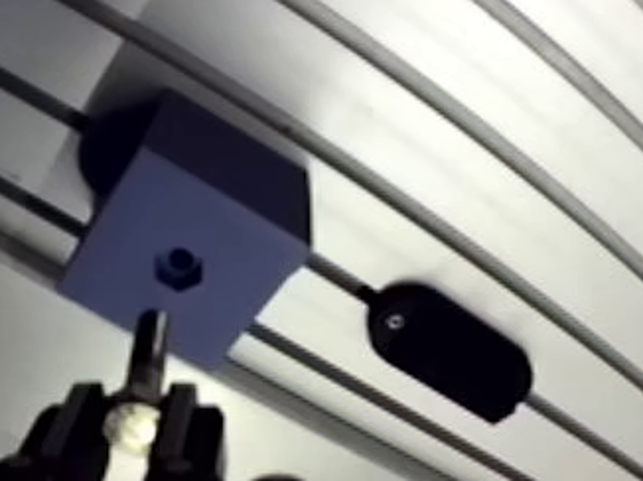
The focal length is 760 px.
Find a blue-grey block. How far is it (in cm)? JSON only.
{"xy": [206, 198], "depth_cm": 27.4}
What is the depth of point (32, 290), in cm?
36.6
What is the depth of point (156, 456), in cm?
13.9
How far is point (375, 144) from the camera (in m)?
0.330
